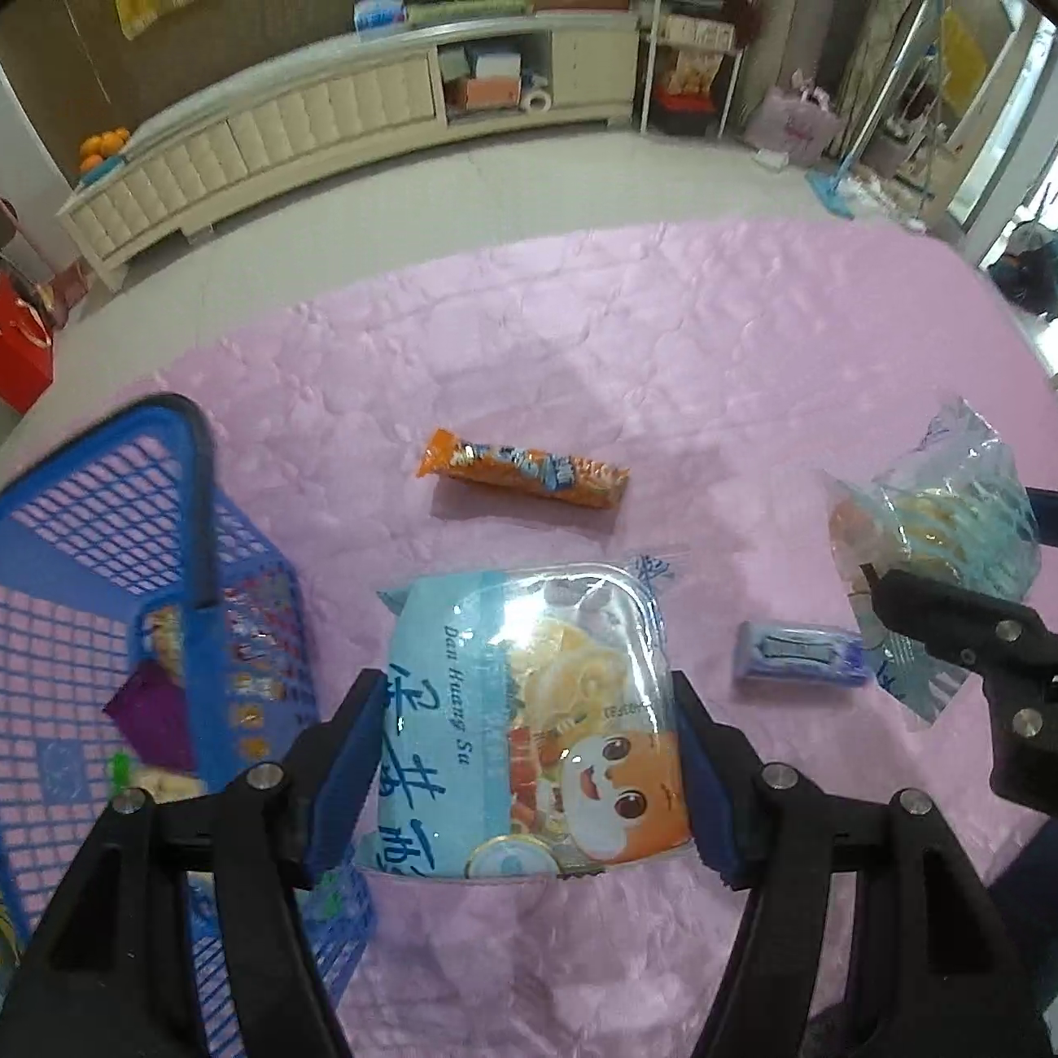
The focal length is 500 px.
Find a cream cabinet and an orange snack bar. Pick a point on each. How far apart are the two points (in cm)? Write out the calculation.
Cream cabinet: pixel (316, 139), depth ~ 94.0 cm
Orange snack bar: pixel (524, 470), depth ~ 24.4 cm
Gap in the image plane ~ 121.3 cm
Depth gap = 94.0 - 24.4 = 69.6 cm
Distance = sqrt(gap in the image plane**2 + depth gap**2) = sqrt(121.3**2 + 69.6**2) = 139.8 cm
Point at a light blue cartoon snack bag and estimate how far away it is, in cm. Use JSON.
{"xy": [528, 701], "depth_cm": 10.8}
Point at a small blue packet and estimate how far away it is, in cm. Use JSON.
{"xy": [801, 652], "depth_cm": 21.7}
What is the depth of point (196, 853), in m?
0.06
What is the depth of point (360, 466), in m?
0.28
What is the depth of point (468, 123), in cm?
104.1
